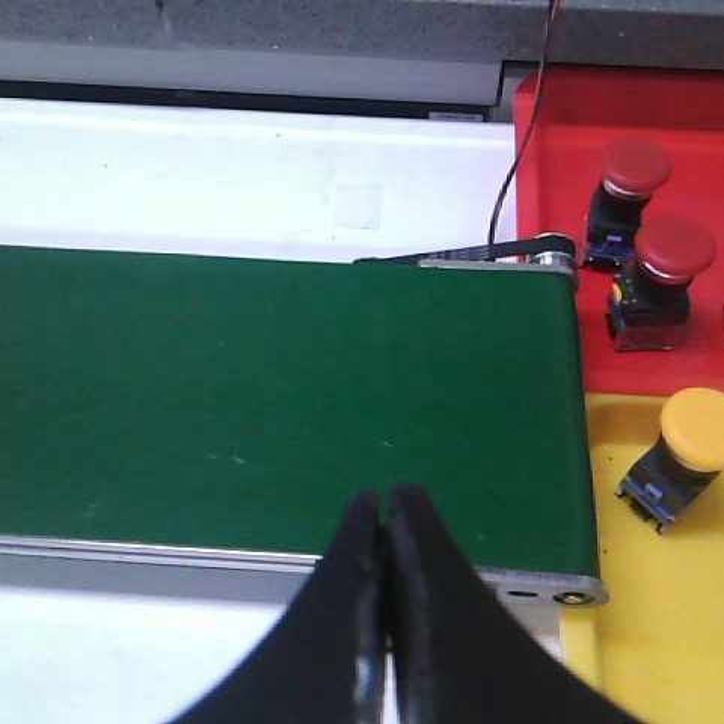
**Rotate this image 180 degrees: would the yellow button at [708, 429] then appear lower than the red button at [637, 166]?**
No

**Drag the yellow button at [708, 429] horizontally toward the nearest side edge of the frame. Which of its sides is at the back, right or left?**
Left

